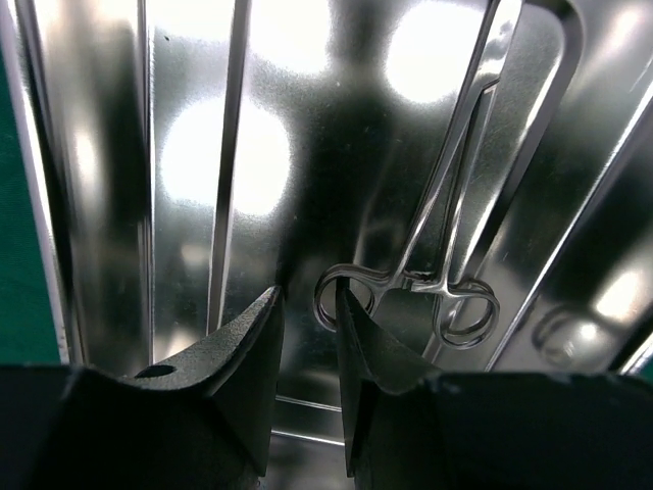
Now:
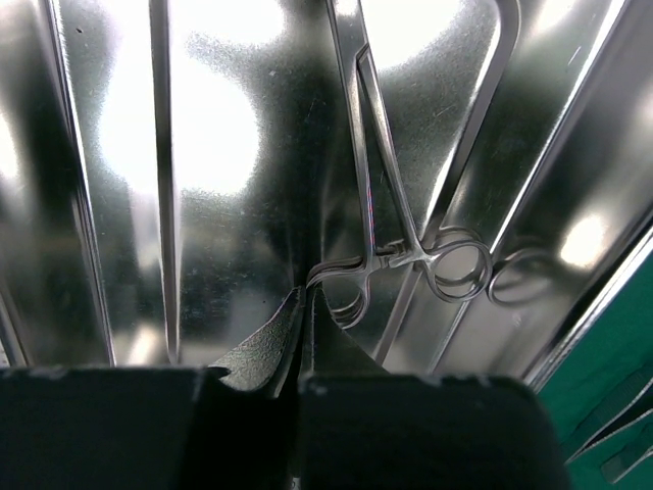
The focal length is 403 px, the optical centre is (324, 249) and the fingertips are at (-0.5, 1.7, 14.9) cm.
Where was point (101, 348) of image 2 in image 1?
[143, 343]
